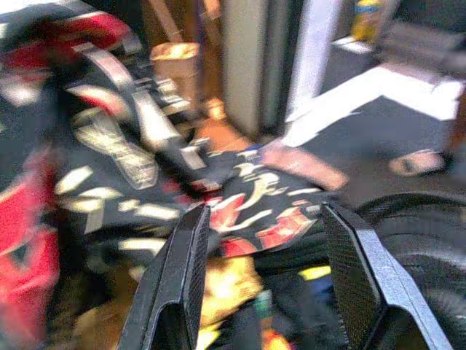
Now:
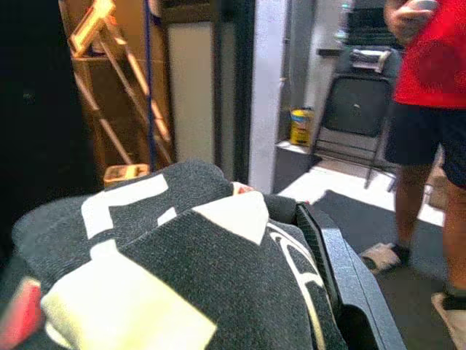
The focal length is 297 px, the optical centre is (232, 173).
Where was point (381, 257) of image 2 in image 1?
[422, 161]
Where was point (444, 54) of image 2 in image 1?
out of view
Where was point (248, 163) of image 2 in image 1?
[296, 49]
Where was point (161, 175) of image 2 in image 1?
moved
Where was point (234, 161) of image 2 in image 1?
[282, 45]
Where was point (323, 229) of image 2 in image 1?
on the gripper
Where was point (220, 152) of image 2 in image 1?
[267, 32]
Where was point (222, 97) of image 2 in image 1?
out of view
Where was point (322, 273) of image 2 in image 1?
on the gripper
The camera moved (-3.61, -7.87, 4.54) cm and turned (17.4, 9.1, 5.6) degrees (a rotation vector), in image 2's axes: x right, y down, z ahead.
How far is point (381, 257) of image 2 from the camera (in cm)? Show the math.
Same point in image 1: (422, 161)
Lens distortion: small
Without the rotation = (422, 161) rotated by (-17.4, -9.1, -5.6) degrees = (367, 235)
Disparity in y = 235 - 257 = -22 px
Pixels from centre = 235 - 173 = 62 px
Depth = (focal length * move down - pixels from centre * move ahead) / disparity = (297 * (-7.87) - 62 * 4.54) / (-22) = (-2337.39 - 281.48) / (-22) = -2618.87 / (-22) = 119.0 cm
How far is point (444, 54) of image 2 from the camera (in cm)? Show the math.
Same point in image 1: out of view, so can't triangulate
Depth: about 83.4 cm
